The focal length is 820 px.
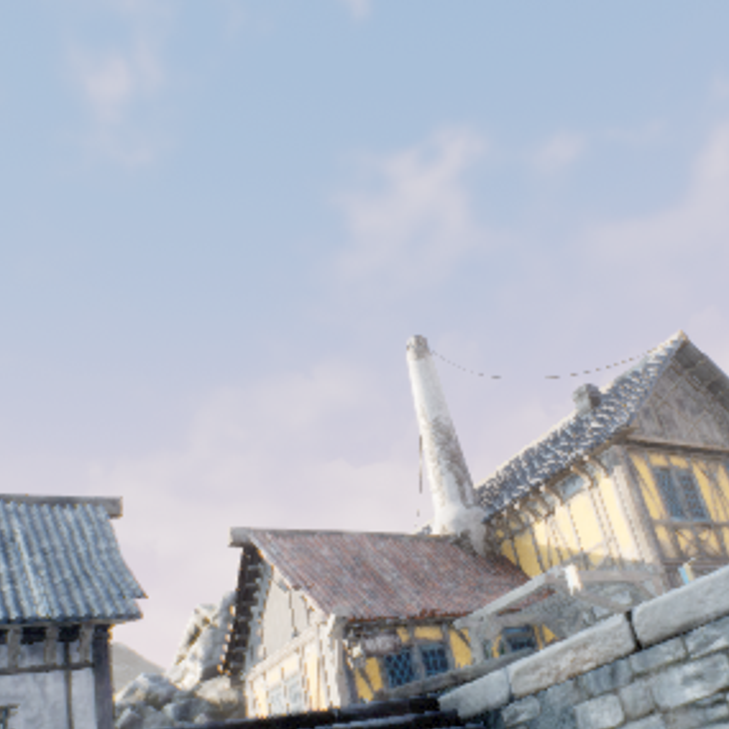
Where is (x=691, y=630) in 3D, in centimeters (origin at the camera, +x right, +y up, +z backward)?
(213, -174, -494)

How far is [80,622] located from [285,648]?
548 cm

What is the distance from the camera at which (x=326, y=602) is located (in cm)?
1577

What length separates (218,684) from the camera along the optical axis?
22687 millimetres

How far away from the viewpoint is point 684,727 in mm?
4881

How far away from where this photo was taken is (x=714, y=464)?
65.0 feet

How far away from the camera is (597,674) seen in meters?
5.57

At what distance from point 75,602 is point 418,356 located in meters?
13.5

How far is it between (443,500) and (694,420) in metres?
6.80

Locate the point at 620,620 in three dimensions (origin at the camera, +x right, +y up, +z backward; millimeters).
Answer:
(1805, -1816, -5409)

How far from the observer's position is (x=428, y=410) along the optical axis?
910 inches

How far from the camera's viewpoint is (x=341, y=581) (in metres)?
17.0

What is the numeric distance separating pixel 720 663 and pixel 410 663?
12.1m

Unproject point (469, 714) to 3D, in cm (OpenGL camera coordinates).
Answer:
(91, -303, -663)

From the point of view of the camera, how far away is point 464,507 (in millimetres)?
21146

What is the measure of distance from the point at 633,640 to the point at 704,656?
1.79 feet

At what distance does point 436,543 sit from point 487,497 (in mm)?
3373

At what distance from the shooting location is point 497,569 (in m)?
19.9
